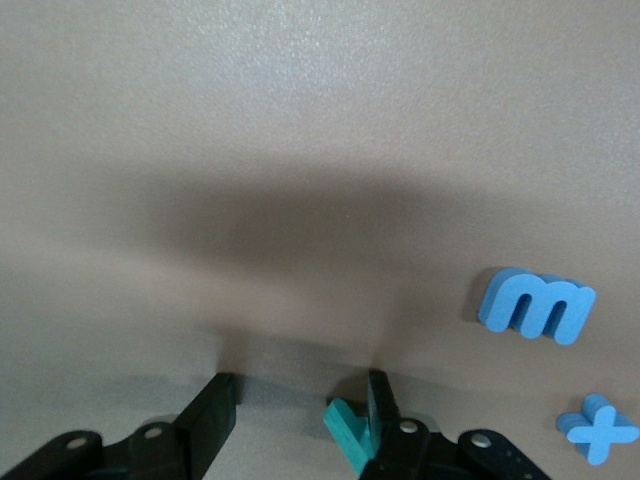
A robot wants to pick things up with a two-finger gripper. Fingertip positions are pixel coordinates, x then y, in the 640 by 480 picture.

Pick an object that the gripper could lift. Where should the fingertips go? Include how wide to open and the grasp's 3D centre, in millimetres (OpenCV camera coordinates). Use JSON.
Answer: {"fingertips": [[510, 356], [556, 244]], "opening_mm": 46, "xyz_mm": [77, 21, 142]}

